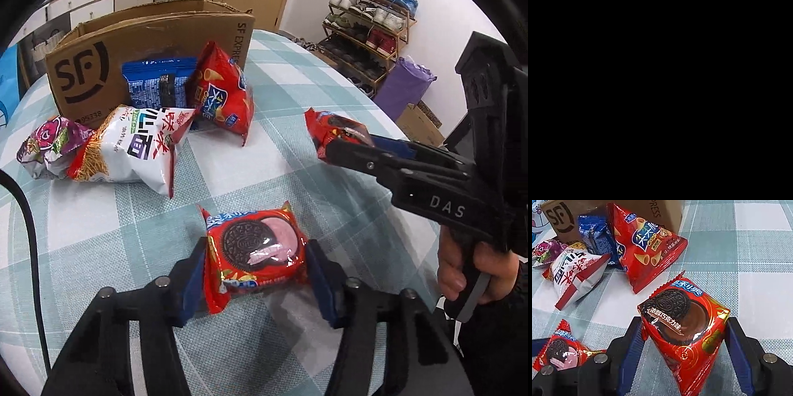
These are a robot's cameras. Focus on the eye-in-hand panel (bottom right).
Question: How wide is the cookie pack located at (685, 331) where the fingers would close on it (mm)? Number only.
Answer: 48

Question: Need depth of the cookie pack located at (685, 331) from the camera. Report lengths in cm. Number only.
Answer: 10.3

